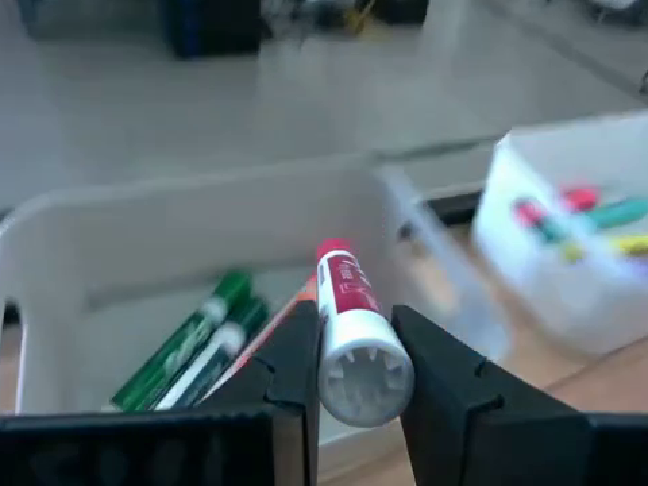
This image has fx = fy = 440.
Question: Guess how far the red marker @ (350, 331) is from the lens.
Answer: 8.1 cm

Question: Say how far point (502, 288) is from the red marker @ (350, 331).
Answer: 24.3 cm

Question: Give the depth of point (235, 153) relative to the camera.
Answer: 159.1 cm

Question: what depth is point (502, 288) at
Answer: 29.4 cm

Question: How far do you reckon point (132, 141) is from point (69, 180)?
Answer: 27.7 cm

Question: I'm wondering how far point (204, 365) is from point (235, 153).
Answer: 143.7 cm

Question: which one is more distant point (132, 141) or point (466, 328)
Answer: Point (132, 141)

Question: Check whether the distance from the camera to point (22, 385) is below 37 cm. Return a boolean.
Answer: True

